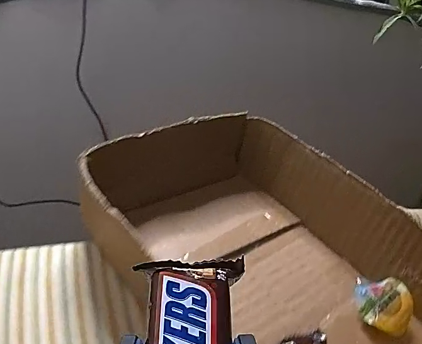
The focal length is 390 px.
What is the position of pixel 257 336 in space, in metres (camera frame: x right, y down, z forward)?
(0.029, 0.098, 0.219)

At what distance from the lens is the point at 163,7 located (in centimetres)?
48.7

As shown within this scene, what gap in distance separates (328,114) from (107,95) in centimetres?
37.9

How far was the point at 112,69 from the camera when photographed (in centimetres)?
50.6

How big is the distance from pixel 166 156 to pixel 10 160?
322 millimetres

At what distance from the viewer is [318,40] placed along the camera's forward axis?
0.58 meters

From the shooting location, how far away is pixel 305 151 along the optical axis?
31.4 centimetres

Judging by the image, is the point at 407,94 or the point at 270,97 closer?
the point at 270,97

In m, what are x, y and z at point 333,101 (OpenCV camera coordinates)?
(0.215, -0.130, 0.655)

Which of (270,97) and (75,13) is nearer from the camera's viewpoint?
(75,13)

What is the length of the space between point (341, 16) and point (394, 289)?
482mm

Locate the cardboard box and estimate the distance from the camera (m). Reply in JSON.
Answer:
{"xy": [384, 212], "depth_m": 0.265}

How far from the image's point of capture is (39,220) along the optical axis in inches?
22.40

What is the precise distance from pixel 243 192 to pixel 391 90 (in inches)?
19.69

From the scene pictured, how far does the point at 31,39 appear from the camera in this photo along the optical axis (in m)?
0.44

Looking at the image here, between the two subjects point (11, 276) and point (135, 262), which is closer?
point (135, 262)

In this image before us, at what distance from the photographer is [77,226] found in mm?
600

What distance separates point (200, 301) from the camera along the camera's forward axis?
0.375 feet
